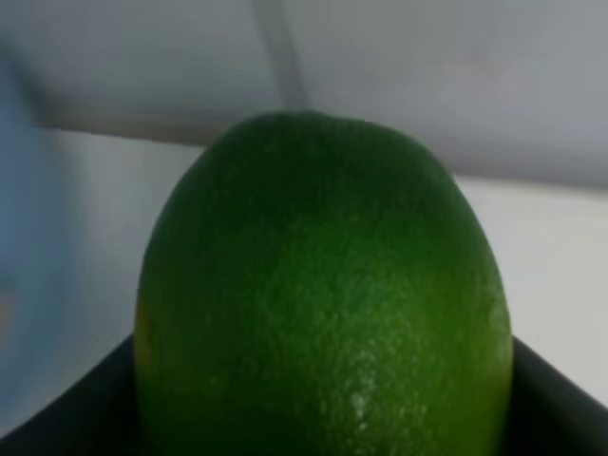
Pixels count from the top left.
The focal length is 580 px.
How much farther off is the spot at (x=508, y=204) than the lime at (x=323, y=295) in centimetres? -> Around 16.8 cm, I think.
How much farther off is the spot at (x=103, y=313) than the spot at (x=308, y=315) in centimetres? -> Around 16.5 cm, I think.
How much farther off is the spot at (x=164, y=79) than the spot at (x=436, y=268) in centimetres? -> Around 15.3 cm, I think.
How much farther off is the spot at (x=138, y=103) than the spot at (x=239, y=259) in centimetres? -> Around 17.8 cm, I think.
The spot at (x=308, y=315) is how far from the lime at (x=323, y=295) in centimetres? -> I get 0.3 cm.
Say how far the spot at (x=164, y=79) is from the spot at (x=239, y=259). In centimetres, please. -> 17.6 cm
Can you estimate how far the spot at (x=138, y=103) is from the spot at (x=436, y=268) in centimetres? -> My estimate is 20.6 cm.
